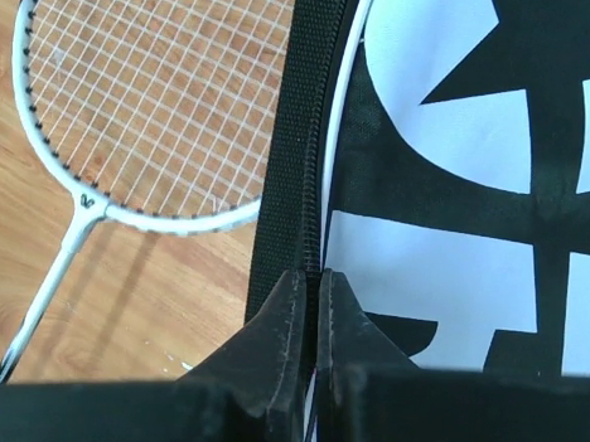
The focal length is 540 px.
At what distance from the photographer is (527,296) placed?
0.635 feet

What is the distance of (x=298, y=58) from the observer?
169 millimetres

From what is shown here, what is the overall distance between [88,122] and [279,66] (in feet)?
0.379

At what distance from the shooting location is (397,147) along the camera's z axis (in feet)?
0.578

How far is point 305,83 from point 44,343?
240mm

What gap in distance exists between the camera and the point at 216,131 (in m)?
0.290

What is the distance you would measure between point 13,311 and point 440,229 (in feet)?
0.862

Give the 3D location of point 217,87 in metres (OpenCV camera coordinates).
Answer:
(-0.041, -0.071, 0.289)

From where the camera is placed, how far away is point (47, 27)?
31.8cm

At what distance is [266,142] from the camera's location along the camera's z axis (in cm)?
28.2

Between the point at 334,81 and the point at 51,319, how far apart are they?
23.8cm

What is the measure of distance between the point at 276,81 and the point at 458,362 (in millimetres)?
167

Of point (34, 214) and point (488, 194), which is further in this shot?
point (34, 214)

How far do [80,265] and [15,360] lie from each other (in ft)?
0.232

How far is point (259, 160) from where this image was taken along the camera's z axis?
28.3cm

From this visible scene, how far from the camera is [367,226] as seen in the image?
17.6cm

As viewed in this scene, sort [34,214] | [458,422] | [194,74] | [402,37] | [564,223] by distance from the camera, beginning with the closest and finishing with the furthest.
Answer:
[458,422] → [402,37] → [564,223] → [194,74] → [34,214]

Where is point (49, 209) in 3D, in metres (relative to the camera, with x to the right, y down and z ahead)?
(-0.142, -0.007, 0.317)

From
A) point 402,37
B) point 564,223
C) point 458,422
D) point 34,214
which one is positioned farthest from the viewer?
point 34,214

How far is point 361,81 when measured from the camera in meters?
0.169

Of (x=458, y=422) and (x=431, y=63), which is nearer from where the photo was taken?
(x=458, y=422)

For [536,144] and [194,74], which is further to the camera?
[194,74]

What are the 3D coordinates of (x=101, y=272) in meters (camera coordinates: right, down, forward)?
(-0.108, 0.029, 0.307)
